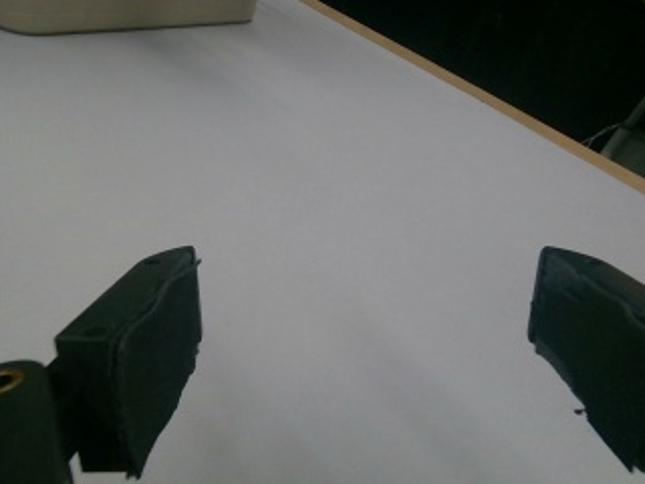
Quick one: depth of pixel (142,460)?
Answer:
~7.0 centimeters
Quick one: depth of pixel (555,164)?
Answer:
~38.2 centimeters
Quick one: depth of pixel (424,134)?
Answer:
~36.7 centimeters
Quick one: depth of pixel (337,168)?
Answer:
~29.7 centimeters
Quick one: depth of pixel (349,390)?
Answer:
~17.8 centimeters
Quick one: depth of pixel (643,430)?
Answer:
~6.7 centimeters
